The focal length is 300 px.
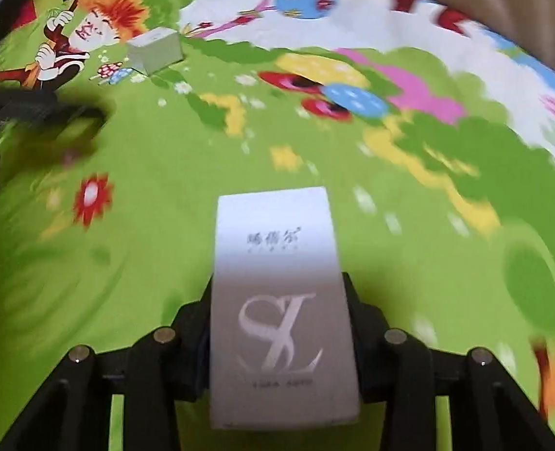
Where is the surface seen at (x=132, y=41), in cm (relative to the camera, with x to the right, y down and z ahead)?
(-14.3, -17.6, 22.6)

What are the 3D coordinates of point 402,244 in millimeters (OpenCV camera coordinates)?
(62, 10, 140)

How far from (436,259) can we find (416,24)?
0.26 m

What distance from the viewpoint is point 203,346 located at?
0.262ft

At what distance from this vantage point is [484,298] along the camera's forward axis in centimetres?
12.0

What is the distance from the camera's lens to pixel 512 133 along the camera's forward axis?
18.3cm

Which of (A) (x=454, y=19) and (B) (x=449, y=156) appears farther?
(A) (x=454, y=19)

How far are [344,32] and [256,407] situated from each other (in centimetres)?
35.3

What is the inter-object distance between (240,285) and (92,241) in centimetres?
10.4

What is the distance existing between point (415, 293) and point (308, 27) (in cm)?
32.0

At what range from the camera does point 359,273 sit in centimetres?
13.2

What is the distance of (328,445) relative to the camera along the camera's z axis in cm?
9.1

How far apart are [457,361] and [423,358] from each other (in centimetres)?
1.6

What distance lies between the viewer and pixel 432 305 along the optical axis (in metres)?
0.12

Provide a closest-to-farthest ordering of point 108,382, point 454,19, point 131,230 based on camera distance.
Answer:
point 108,382
point 131,230
point 454,19

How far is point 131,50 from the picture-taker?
0.744 ft

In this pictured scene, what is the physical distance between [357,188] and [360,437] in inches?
4.90

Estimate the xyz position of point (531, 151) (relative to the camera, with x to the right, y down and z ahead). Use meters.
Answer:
(0.205, -0.054, 0.171)

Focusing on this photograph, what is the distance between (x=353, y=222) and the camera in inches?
5.81

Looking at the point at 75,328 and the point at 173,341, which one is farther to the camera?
the point at 75,328

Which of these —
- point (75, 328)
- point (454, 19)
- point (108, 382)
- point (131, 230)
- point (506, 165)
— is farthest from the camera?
point (454, 19)

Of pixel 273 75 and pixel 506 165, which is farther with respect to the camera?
pixel 273 75

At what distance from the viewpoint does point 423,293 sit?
125mm
